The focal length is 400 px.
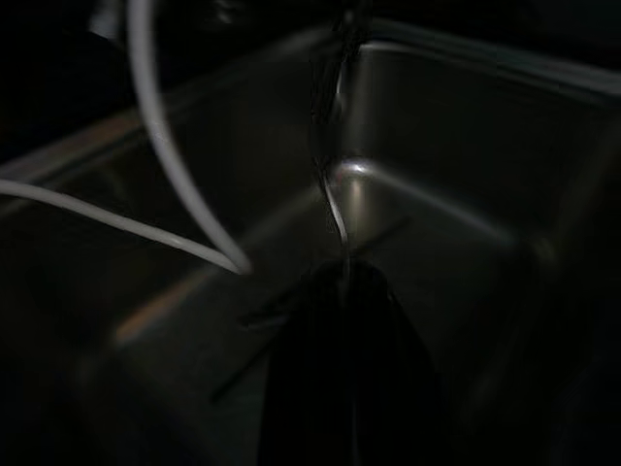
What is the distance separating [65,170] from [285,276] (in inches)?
9.67

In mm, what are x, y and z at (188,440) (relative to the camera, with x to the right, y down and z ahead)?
(-113, 188, 348)

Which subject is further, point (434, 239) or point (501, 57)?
point (434, 239)

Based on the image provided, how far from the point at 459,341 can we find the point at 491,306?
62mm

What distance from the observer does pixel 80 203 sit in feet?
0.882

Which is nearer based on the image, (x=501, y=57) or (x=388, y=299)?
(x=388, y=299)

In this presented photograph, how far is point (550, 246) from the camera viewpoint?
1.401 ft

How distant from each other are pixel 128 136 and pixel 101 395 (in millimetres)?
241

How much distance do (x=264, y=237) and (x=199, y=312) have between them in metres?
0.114

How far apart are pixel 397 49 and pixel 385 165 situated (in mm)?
151

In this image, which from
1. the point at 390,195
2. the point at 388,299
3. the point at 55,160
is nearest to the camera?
the point at 388,299

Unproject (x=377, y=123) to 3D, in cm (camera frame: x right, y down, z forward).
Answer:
(7.7, -12.9, 48.7)

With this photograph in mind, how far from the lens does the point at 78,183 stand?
0.926ft

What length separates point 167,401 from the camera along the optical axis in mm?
368

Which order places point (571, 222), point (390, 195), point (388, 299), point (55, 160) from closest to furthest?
point (388, 299) < point (55, 160) < point (571, 222) < point (390, 195)

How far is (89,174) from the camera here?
28.6 cm

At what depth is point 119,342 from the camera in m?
0.395

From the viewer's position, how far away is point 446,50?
37.6 cm

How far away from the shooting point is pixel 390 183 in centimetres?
52.1

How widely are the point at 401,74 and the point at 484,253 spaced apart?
0.224 meters

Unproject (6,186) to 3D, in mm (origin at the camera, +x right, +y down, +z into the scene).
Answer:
(-195, -26, 248)

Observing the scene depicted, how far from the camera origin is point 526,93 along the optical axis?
0.349 meters

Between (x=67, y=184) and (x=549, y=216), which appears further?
(x=549, y=216)
